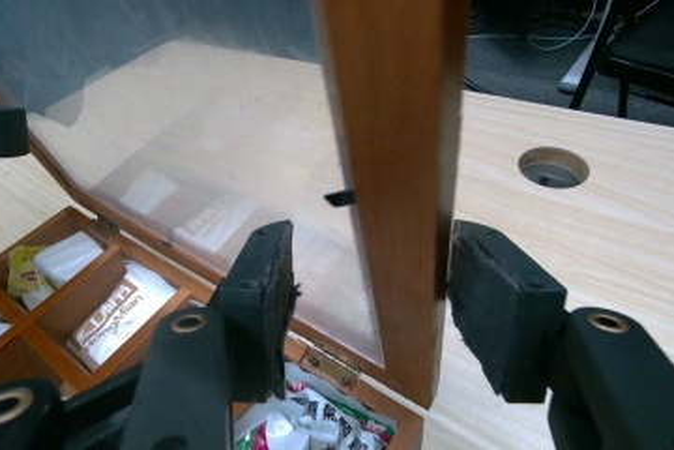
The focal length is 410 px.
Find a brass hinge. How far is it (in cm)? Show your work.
Position in the image: (337, 368)
Endpoints: (305, 350), (356, 379)
Size in pixels = sqrt((356 - 305)**2 + (379 - 350)**2) = 59 px
Actual size ~ 2.5 cm
Depth = focal length * actual size / size in pixels = 410 * 2.5 / 59 = 17.4 cm
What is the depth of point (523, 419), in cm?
19.7
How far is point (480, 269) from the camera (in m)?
0.082
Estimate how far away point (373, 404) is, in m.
0.160
